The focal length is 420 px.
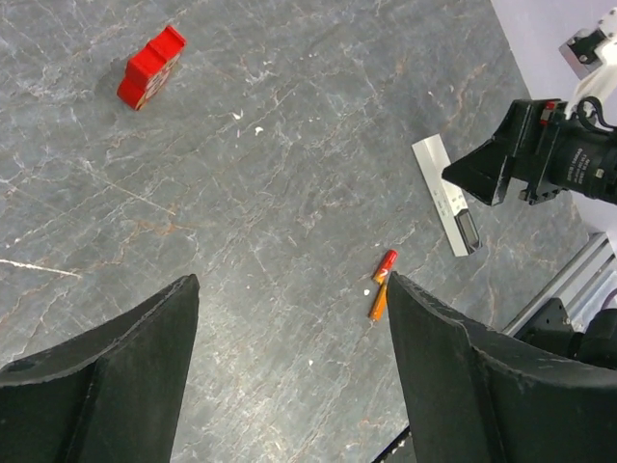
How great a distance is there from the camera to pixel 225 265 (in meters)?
0.374

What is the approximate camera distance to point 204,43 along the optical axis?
39.9 centimetres

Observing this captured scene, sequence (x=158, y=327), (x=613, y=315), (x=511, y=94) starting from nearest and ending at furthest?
(x=158, y=327) → (x=613, y=315) → (x=511, y=94)

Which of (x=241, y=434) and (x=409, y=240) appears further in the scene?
(x=409, y=240)

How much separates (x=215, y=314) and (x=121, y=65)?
0.764 ft

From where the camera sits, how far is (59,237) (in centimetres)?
31.0

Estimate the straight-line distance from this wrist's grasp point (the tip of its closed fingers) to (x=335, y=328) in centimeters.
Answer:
28.7

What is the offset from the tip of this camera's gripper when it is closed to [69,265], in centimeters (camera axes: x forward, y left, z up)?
(16.3, 17.7, -0.7)

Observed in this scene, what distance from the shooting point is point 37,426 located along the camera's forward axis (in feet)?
0.180

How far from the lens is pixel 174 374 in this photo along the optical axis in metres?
0.116

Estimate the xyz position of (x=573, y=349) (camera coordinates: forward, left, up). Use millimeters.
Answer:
(504, -319, -143)

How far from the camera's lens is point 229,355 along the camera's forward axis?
364 mm

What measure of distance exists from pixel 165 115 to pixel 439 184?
333mm

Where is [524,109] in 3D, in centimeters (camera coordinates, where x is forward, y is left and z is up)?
(36.4, -18.9, 10.6)

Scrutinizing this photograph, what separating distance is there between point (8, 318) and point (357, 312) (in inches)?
12.07

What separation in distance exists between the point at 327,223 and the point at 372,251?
65mm

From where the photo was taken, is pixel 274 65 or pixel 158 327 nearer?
pixel 158 327

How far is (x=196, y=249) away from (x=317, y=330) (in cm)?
14.4

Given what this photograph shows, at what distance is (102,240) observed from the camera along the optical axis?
1.069ft

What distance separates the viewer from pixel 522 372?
0.067 meters

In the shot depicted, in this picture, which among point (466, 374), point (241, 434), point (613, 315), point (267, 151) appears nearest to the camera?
point (466, 374)

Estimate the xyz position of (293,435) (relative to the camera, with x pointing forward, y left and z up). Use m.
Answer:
(0.382, 0.014, -0.189)

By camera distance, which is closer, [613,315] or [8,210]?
[8,210]

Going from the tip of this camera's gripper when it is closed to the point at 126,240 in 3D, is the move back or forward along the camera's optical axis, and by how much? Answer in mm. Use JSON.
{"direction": "forward", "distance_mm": 186}

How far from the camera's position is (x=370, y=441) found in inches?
16.67

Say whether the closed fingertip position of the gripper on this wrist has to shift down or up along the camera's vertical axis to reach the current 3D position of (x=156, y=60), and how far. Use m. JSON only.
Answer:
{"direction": "up", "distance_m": 0.146}

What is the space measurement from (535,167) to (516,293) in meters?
0.257
